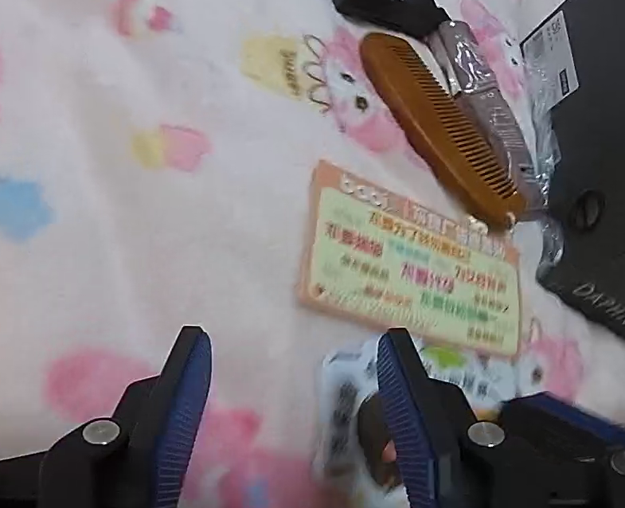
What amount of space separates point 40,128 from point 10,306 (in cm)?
5.7

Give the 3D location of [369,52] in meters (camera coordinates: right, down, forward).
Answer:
(0.029, -0.101, 0.230)

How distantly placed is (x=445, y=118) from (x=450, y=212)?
54mm

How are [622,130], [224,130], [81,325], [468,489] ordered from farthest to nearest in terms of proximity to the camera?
[622,130] → [224,130] → [81,325] → [468,489]

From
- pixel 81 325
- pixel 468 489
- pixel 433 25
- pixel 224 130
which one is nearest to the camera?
pixel 468 489

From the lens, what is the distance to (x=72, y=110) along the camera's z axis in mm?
140

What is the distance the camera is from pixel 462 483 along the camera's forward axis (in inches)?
2.80

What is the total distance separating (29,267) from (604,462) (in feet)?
0.457

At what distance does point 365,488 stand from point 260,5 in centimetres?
20.5

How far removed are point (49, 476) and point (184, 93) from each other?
0.137 m

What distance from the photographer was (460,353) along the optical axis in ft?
0.608

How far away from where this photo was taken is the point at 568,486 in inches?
2.64

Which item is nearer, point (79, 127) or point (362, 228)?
point (79, 127)

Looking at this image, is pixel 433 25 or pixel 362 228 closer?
pixel 362 228

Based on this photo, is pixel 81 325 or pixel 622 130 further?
pixel 622 130

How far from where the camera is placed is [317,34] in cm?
21.9

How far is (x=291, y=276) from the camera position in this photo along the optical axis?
0.160 meters

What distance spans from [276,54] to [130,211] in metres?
0.102

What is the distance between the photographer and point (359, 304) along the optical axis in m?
0.170

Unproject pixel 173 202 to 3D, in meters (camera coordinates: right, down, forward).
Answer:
(-0.043, -0.016, 0.147)

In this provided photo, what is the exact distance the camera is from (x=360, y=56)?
0.229m

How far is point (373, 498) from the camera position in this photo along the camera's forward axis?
0.485 ft

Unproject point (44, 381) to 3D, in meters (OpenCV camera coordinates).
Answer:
(-0.068, 0.034, 0.108)
